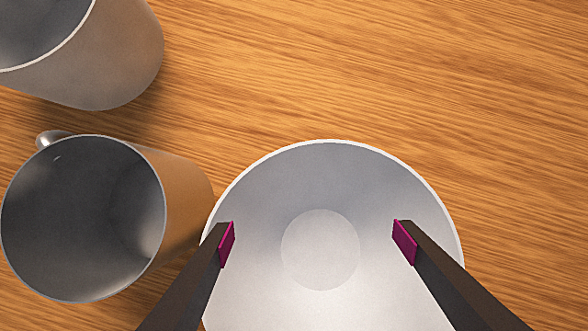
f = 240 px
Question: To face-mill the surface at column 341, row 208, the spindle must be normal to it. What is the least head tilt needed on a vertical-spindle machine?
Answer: about 47 degrees

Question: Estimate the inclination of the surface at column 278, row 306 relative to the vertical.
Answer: about 42 degrees

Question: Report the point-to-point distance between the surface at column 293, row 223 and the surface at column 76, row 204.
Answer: about 17 cm

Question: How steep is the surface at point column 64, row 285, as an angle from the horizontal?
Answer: about 90 degrees

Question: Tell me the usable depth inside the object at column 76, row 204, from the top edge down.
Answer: about 8 cm

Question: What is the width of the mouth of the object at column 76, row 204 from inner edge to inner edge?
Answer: about 9 cm

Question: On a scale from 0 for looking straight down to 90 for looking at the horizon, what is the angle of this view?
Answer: about 5 degrees

